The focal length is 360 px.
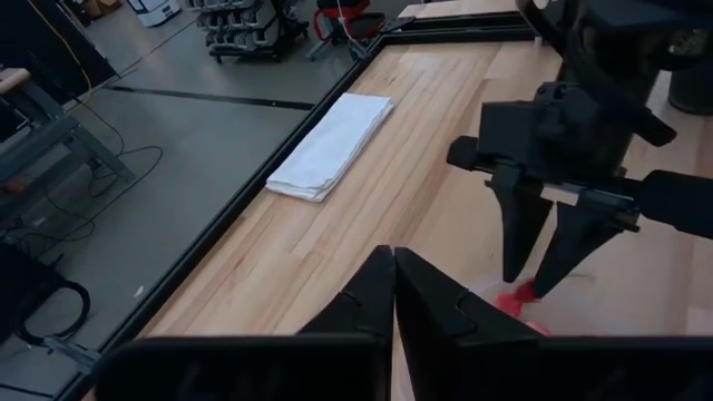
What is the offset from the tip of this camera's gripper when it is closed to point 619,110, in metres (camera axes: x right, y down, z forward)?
(0.131, -0.070, 0.084)

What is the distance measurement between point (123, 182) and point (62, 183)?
0.750 meters

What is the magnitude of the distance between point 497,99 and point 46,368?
88.79 inches

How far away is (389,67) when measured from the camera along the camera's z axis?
72.0cm

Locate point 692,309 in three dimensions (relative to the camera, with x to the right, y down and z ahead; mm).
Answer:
(280, 88, 300)

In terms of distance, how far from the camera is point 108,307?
183.4 centimetres

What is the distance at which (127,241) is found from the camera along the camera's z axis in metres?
2.163

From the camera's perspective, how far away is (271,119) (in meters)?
2.613

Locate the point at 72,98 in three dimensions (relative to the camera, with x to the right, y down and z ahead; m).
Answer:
(-3.119, -1.147, 3.883)

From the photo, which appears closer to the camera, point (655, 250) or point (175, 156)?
point (655, 250)

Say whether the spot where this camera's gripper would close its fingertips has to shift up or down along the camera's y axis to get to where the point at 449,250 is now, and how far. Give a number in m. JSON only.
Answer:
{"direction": "down", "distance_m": 0.033}

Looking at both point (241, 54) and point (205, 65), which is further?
point (205, 65)

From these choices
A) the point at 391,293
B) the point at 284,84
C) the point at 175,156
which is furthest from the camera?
the point at 284,84

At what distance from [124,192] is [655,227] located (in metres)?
2.980

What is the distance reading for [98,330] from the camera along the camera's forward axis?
1.755 meters

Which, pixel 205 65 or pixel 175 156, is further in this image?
pixel 205 65

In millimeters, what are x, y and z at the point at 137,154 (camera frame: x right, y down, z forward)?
(-1791, -401, 2890)

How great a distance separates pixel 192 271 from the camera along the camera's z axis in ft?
1.665

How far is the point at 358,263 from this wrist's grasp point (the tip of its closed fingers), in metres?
0.327

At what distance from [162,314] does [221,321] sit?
0.324 feet

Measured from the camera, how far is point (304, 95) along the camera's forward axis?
2.701 m

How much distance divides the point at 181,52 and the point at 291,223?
4665 mm

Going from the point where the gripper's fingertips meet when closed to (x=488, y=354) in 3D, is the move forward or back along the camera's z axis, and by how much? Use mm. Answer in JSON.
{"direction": "back", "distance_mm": 62}

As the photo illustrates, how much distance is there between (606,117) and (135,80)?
4.990m

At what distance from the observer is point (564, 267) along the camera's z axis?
248 millimetres

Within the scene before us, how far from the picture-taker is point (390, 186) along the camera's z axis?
0.500 meters

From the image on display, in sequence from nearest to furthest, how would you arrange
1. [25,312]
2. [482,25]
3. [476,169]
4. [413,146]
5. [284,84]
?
1. [476,169]
2. [413,146]
3. [482,25]
4. [25,312]
5. [284,84]
